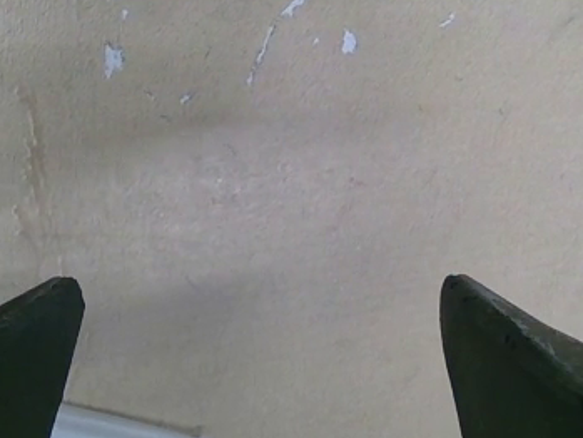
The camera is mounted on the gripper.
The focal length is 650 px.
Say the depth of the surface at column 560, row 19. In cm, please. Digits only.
22.8

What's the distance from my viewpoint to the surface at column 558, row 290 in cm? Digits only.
28.3

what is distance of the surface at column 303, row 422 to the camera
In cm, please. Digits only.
24.9

